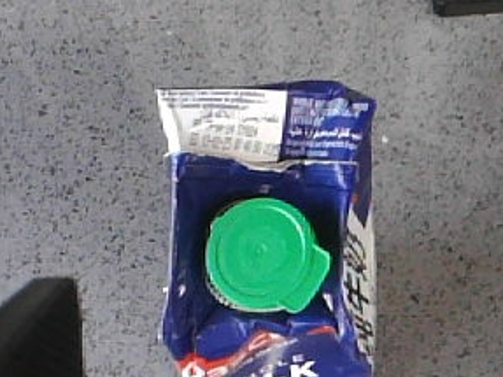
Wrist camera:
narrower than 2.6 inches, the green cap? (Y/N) Y
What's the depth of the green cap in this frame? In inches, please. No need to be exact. It's about 9 inches away.
